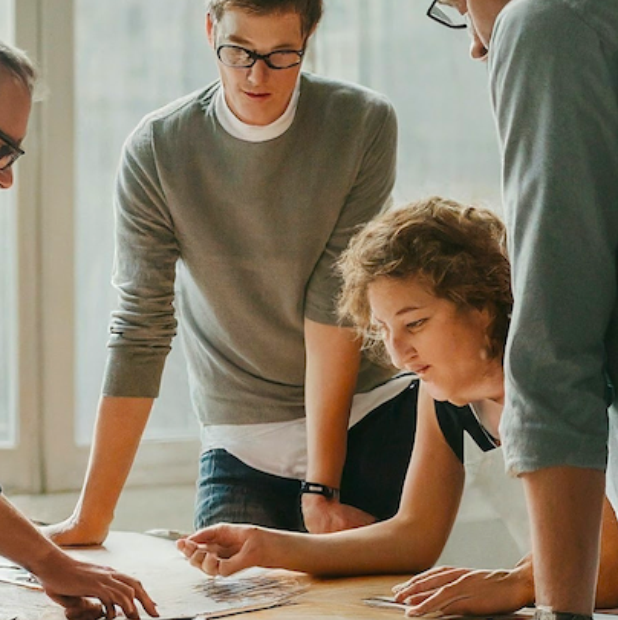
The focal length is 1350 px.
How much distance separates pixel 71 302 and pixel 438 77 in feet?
4.47

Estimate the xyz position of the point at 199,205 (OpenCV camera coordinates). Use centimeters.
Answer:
(-21, -20, 256)

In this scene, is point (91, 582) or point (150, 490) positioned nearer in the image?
point (91, 582)

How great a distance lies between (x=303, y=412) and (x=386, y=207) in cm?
43

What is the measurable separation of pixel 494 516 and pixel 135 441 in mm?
1820

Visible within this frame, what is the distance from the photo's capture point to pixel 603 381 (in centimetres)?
118

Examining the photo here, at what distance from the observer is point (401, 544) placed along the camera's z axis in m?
2.10

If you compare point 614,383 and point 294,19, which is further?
point 294,19

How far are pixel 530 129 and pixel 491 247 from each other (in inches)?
30.6

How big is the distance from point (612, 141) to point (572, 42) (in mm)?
94

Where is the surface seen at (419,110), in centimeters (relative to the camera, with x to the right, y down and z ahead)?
(34, -62, 417)

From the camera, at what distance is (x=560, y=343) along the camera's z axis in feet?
3.83

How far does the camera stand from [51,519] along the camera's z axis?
358cm

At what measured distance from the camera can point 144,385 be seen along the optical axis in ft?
8.40

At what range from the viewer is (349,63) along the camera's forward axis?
4.06m

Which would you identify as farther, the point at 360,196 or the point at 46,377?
the point at 46,377

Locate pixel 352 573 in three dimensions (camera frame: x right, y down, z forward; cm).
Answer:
(7, 40, 207)

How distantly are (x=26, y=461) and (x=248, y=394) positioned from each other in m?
1.26

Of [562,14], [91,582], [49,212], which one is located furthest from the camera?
[49,212]

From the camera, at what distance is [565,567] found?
117cm

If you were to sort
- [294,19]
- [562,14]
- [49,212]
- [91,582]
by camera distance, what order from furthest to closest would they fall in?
[49,212] > [294,19] > [91,582] > [562,14]

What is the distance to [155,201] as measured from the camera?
2555mm

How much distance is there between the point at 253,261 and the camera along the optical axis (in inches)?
101
